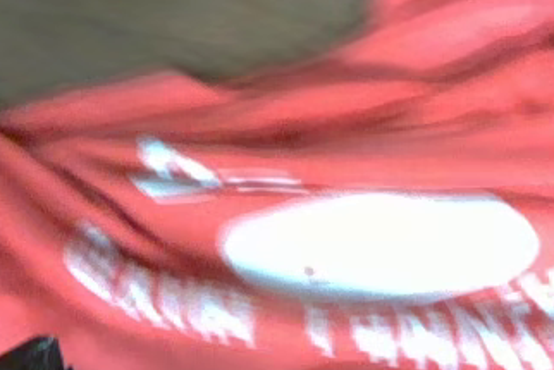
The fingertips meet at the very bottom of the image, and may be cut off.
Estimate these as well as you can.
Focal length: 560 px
Along the approach direction, how far must the gripper still advance to reach the T-shirt near (x=331, y=248) (m)? Digits only. -> 0.162
How far left or right of the fingertips is the T-shirt near (x=331, y=248) (m)? -> 0.003 right
